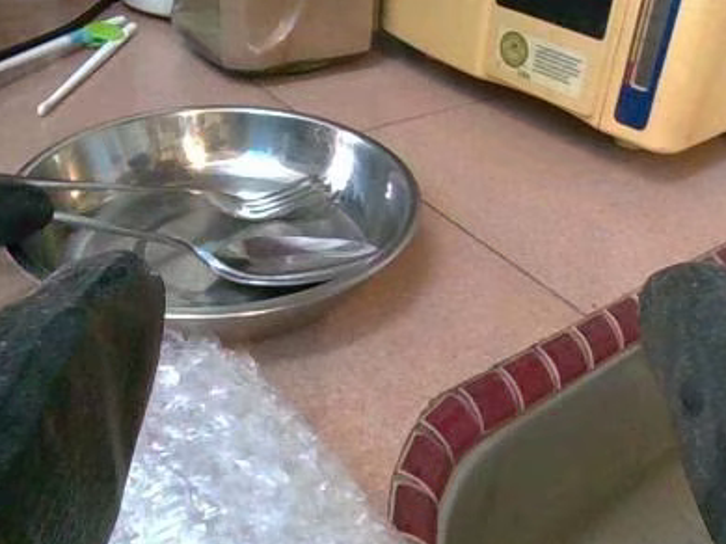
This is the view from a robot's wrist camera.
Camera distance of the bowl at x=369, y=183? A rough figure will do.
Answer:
0.31 m
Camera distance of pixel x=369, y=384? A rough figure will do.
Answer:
0.25 m
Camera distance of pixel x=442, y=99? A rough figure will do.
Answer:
0.45 m
